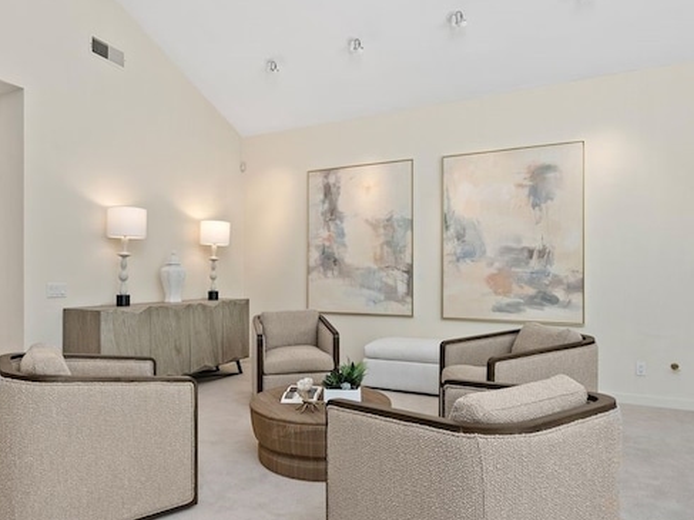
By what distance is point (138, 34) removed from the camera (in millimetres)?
4722

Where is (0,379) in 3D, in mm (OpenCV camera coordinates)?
(-1420, 491, 1822)

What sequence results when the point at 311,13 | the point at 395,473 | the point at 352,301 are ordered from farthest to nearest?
the point at 352,301, the point at 311,13, the point at 395,473

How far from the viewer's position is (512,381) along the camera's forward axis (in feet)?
9.53

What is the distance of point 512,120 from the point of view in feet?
15.9

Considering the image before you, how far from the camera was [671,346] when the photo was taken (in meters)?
4.28

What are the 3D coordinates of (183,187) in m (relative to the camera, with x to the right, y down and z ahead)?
(-1.85, -0.82, 5.25)

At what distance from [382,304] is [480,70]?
2525mm

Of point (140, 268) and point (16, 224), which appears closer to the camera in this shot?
point (16, 224)

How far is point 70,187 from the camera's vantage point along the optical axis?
155 inches

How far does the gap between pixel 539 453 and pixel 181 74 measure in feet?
17.4

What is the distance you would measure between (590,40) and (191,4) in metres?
3.61

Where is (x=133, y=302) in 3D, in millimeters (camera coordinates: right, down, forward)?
(-2105, 422, 4502)

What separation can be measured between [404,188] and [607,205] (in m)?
1.90

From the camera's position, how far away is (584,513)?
4.75ft

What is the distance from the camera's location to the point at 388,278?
209 inches

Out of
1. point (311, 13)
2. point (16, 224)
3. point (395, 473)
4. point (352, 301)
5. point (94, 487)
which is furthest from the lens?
point (352, 301)

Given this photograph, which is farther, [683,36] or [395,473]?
[683,36]

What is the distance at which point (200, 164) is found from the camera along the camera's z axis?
18.1 feet

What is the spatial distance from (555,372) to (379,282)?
2469mm

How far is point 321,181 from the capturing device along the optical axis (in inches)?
224

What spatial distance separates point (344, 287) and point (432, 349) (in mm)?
1435

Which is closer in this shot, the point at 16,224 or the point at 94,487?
the point at 94,487
